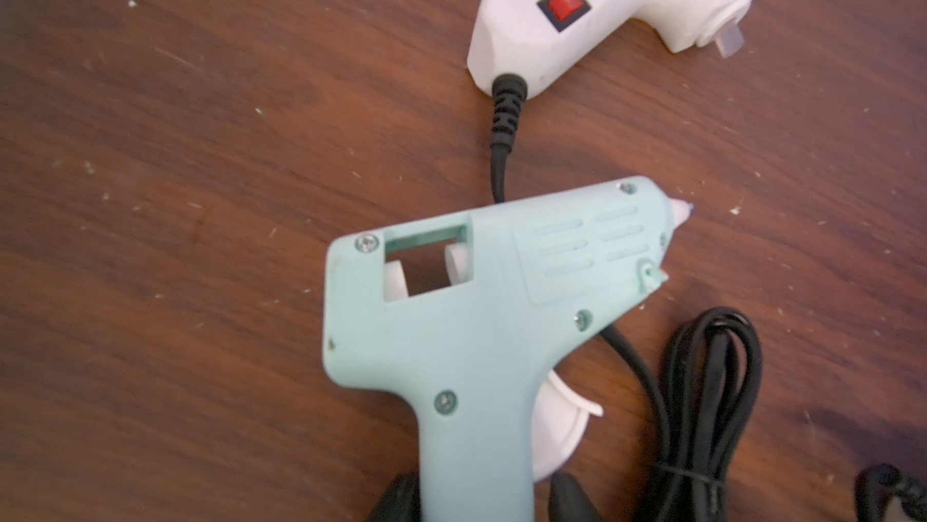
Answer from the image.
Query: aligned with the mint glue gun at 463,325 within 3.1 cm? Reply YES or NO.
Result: NO
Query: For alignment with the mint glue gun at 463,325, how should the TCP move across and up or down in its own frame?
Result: 0.3 cm left / 4.4 cm up
